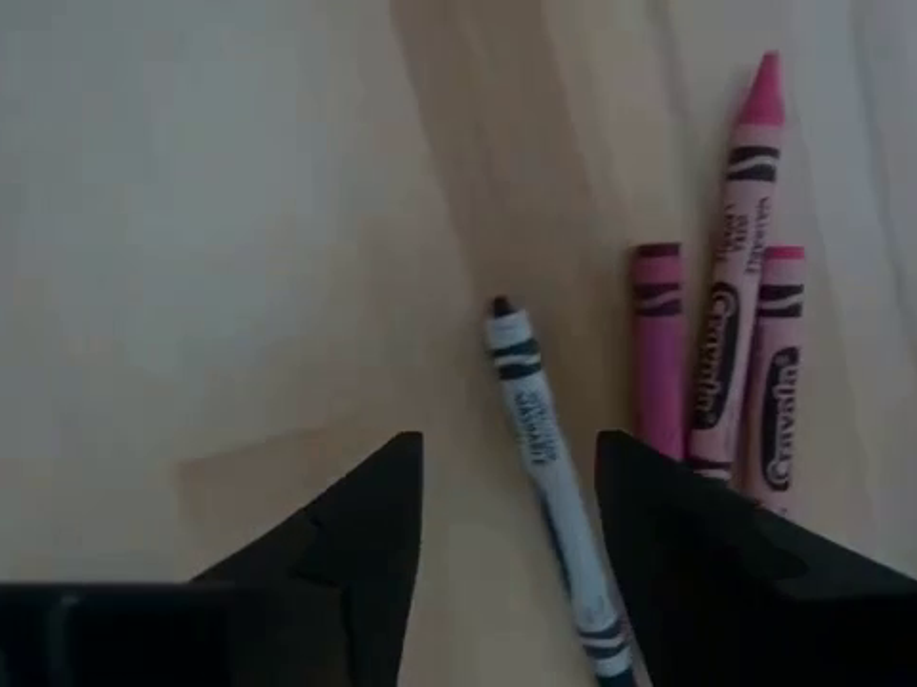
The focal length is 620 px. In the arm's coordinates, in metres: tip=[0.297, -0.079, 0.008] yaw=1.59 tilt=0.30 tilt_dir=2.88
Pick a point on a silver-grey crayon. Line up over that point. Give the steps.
Silver-grey crayon: pixel (545, 449)
Where the gripper would land: (503, 434)
Offset right in the image ≈ 0.007 m
Offset up in the image ≈ -0.002 m
Image right, in the arm's axes = (cos(yaw), sin(yaw)) = (cos(1.59), sin(1.59)) = (-0.019, 1.000)
Image up, in the arm's axes = (-sin(yaw), cos(yaw)) = (-1.000, -0.019)
Move = offset right × image right + offset up × image up = 0.007 × (-0.019, 1.000) + (-0.002) × (-1.000, -0.019) = (0.002, 0.007) m
New position = tip + move = (0.297, -0.079) + (0.002, 0.007) = (0.299, -0.072) m
Distance to move = √(0.002² + 0.007²) = 0.007 m
Already lined up (within 0.02 m)? 0.007 < 0.02, so yes
